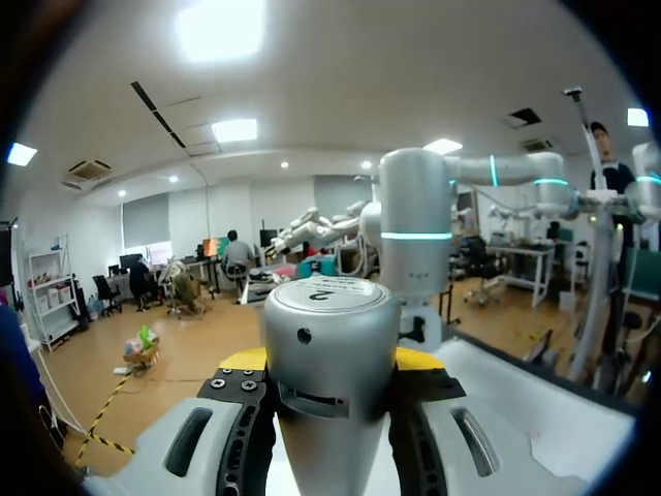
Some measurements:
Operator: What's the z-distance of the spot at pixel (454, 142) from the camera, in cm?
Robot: Maybe 323.3 centimeters.
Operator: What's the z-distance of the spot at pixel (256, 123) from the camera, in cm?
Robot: Maybe 237.8 centimeters.
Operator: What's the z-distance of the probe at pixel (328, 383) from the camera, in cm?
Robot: Maybe 6.3 centimeters.
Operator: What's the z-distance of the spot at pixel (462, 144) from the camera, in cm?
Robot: Maybe 327.7 centimeters.
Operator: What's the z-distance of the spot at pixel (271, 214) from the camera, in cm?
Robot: Maybe 459.9 centimeters.
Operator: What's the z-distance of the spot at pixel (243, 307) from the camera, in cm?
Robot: Maybe 329.3 centimeters.
